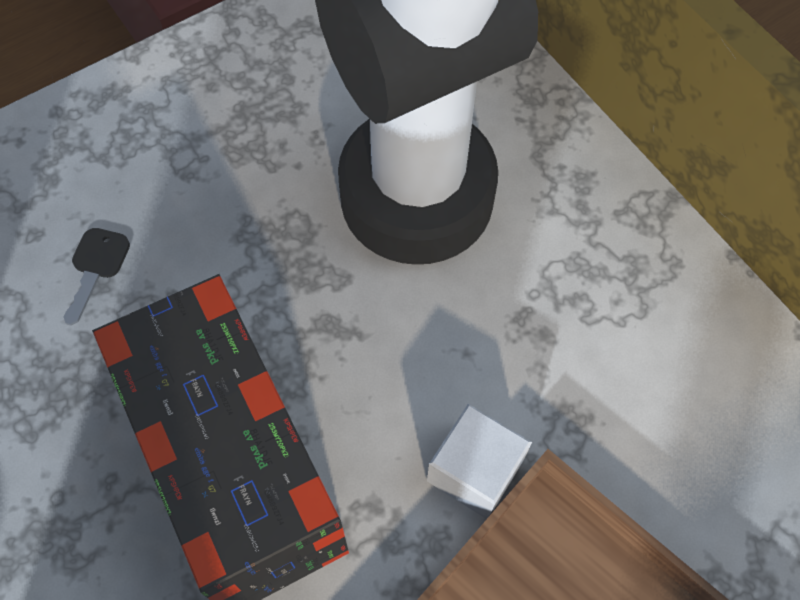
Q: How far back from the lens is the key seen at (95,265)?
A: Approximately 0.500 m.
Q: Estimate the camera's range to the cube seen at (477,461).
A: Approximately 0.421 m.
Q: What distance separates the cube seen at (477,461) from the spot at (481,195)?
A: Approximately 0.144 m.
